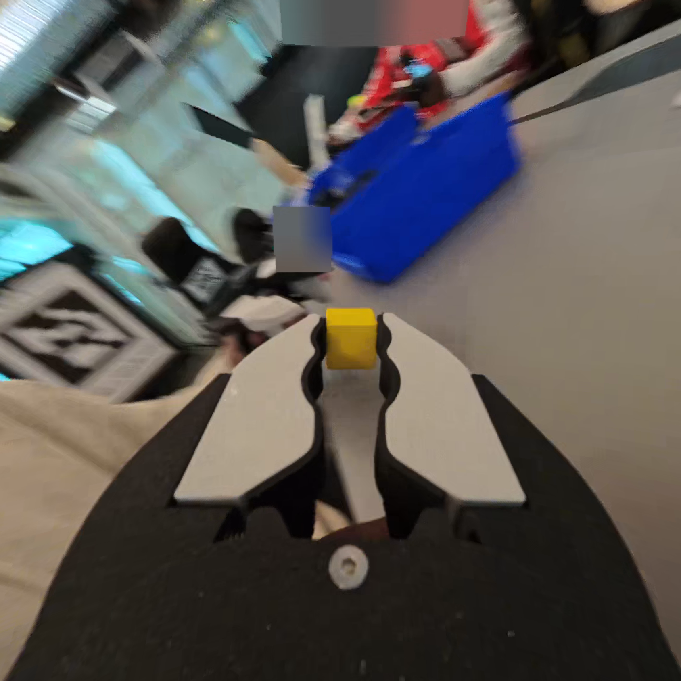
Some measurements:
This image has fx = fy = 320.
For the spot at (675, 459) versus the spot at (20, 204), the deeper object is the spot at (20, 204).
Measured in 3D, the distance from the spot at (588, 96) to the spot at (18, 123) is 524.1 cm.
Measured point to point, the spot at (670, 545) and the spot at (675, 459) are 3.8 cm apart.
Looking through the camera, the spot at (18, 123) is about 359.4 cm away.
